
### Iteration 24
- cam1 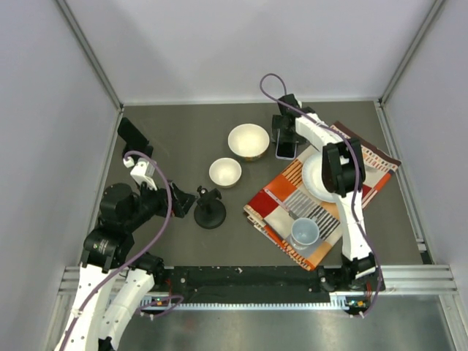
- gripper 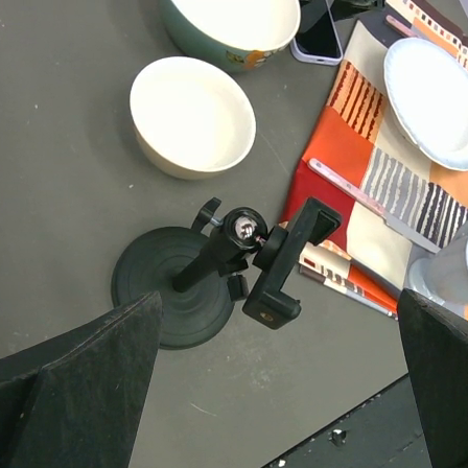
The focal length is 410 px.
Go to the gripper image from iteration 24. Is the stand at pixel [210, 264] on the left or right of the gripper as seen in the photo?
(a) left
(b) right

a


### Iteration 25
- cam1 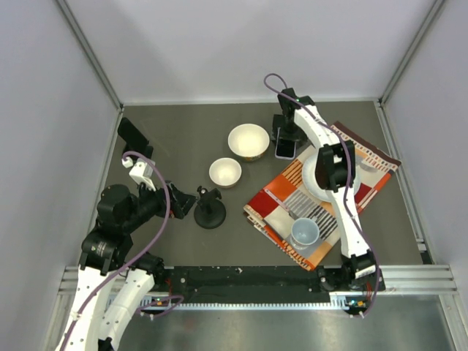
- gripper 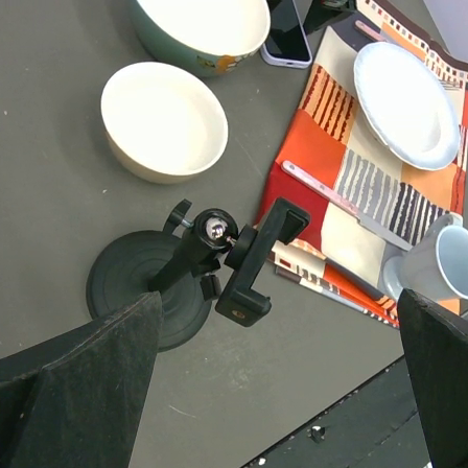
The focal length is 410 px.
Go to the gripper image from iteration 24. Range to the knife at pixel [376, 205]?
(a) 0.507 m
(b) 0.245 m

a

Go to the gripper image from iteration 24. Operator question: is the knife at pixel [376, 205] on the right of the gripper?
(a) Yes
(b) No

a

